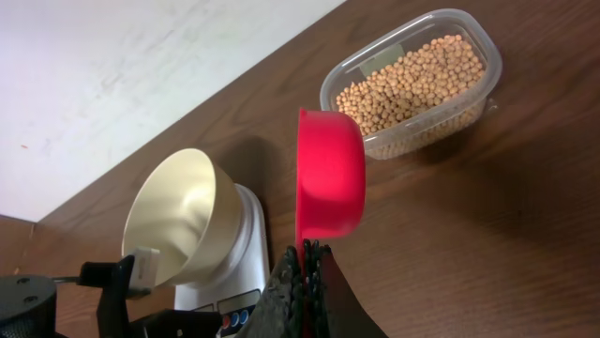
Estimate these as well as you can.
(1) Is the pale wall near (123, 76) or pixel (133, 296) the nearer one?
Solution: Pixel (133, 296)
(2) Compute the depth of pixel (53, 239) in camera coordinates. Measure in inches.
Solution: Approximately 30.7 in
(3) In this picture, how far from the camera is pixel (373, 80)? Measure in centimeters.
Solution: Approximately 33.1 cm
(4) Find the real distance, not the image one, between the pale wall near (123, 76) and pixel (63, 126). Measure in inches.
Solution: Approximately 7.9 in
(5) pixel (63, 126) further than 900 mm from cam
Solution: No
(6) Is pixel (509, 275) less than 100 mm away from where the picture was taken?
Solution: No
